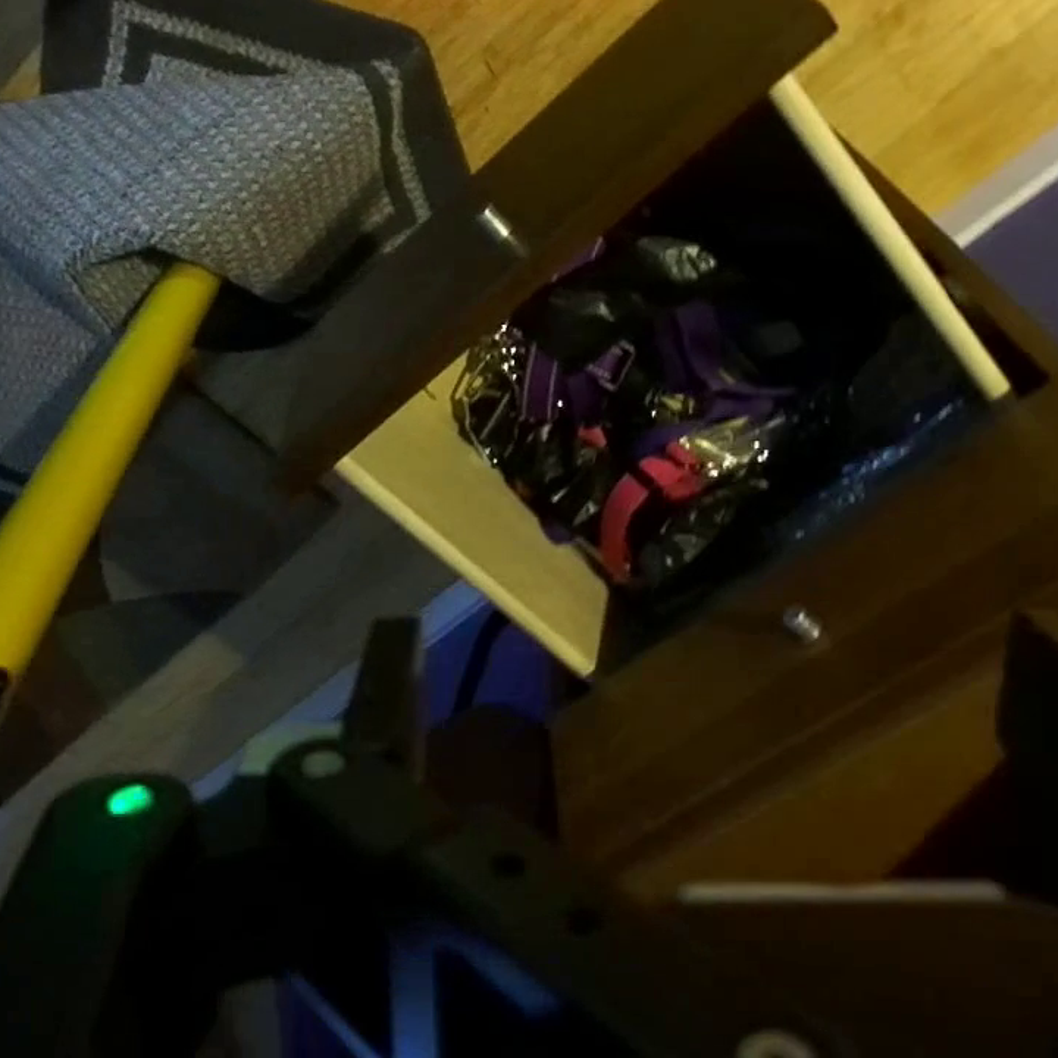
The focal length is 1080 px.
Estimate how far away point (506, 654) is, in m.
1.370
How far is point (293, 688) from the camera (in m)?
1.982
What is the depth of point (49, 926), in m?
0.091
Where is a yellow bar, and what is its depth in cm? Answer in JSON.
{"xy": [2, 607], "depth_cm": 72.8}
